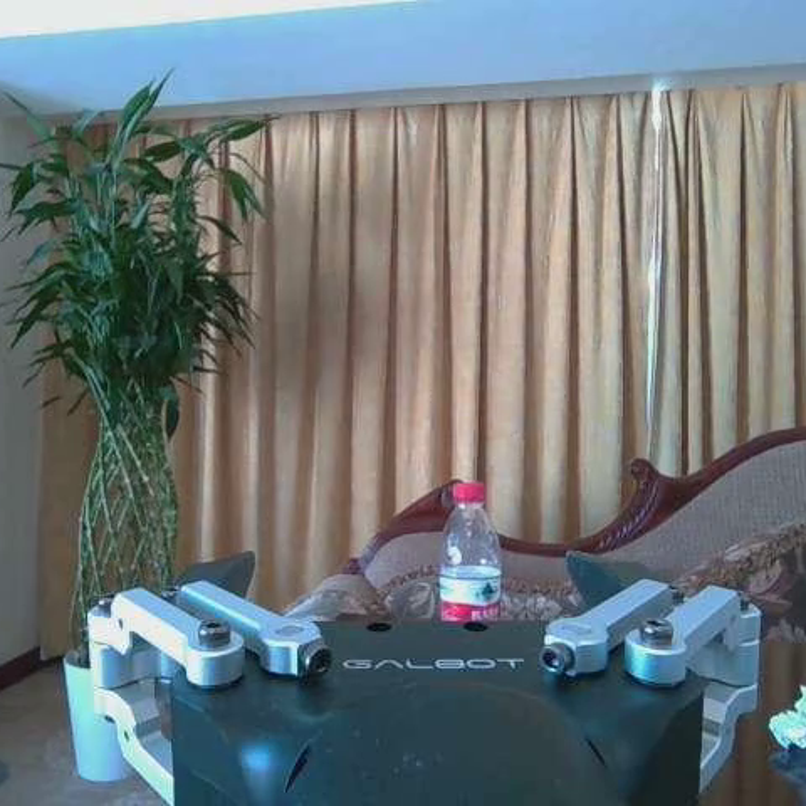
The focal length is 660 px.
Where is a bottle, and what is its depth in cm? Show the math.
Location: (469, 551)
Opposite edges: (442, 553), (499, 553)
Size in pixels = 499 - 442 = 57 px
Physical size ~ 5.8 cm
Distance = focal length * physical size / size in pixels = 660 * 5.8 / 57 = 67.2 cm
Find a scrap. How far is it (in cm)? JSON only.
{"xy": [803, 717], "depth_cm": 55.1}
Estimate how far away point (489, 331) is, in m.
2.61
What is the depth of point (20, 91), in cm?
245.6
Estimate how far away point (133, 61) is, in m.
2.22
